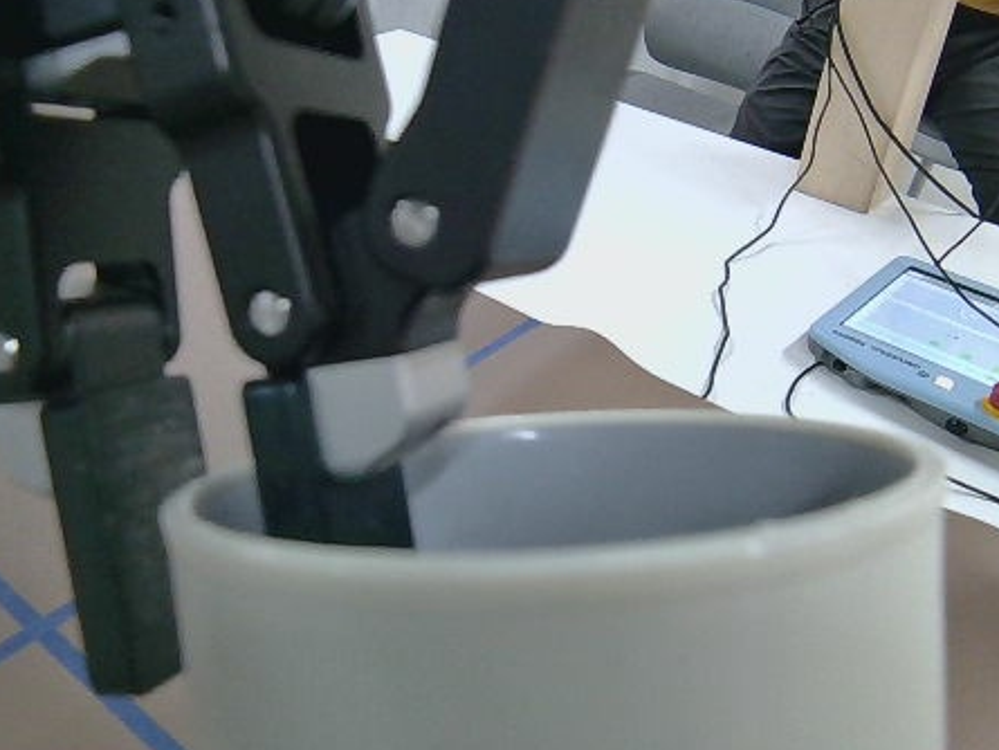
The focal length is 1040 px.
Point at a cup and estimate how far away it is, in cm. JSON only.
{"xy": [638, 688], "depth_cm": 9.6}
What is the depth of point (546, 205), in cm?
12.3
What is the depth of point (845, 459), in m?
0.153
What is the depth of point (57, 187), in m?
0.128
